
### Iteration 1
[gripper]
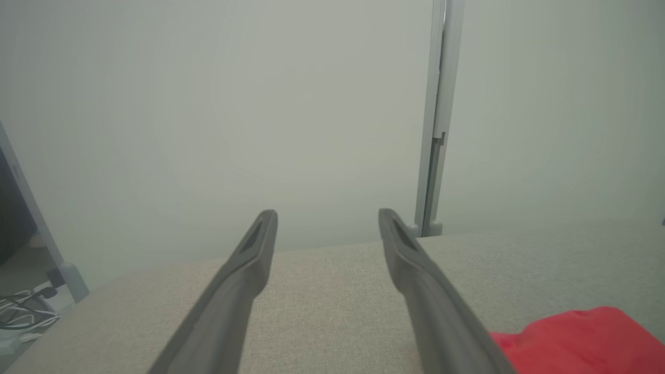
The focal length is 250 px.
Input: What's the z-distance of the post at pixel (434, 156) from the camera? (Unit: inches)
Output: 27.8 inches or so.
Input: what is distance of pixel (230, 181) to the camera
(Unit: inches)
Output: 24.7 inches.
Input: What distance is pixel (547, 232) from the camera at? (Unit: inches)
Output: Close to 18.2 inches.
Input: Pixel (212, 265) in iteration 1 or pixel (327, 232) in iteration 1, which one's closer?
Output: Should be pixel (212, 265) in iteration 1.
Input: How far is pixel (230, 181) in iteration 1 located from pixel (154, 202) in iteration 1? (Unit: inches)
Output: They're about 7.5 inches apart.

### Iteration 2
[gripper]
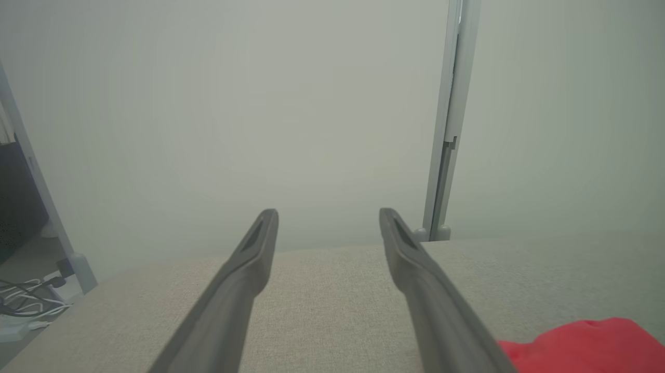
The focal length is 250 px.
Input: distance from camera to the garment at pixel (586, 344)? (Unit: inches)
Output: Looks like 8.1 inches.
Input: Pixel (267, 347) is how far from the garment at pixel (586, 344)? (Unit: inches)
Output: My estimate is 11.4 inches.
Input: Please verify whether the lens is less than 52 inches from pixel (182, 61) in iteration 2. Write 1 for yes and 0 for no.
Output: 1
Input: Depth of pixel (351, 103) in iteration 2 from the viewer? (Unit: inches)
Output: Pixel (351, 103) in iteration 2 sits about 24.0 inches away.

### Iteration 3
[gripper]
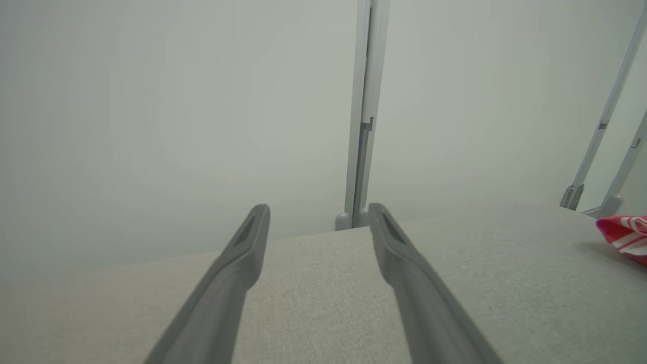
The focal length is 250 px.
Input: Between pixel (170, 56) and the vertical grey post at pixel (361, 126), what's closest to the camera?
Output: It's pixel (170, 56).
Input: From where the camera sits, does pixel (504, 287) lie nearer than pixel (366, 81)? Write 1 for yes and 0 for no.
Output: 1
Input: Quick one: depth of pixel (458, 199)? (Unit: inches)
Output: About 33.2 inches from the camera.

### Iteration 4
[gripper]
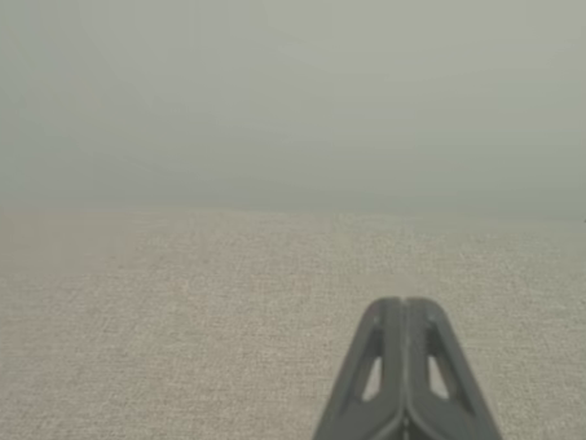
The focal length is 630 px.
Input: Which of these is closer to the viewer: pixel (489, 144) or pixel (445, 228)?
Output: Pretty sure it's pixel (445, 228).

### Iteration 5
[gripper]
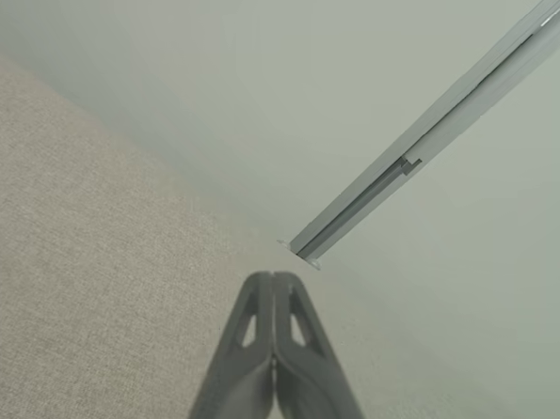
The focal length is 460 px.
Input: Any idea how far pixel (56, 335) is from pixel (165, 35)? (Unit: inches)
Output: Around 20.6 inches.
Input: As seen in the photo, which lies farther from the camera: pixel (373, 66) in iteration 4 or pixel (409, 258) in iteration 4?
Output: Pixel (373, 66) in iteration 4 is more distant.
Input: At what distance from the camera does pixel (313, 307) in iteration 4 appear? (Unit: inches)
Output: Approximately 14.4 inches.
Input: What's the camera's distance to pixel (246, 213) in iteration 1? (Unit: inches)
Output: 26.0 inches from the camera.
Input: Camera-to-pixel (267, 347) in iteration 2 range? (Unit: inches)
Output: Its depth is about 10.1 inches.
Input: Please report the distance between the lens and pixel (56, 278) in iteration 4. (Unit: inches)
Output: Around 16.1 inches.
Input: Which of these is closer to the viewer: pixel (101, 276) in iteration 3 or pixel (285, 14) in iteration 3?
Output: Pixel (101, 276) in iteration 3 is in front.
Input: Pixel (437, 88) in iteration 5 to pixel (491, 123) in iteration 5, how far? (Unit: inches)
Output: They're about 4.7 inches apart.
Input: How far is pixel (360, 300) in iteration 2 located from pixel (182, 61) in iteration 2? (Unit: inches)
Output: ~23.3 inches
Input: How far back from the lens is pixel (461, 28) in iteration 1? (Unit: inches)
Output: Approximately 23.6 inches.
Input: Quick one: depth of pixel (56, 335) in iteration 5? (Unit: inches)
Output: Close to 8.8 inches.
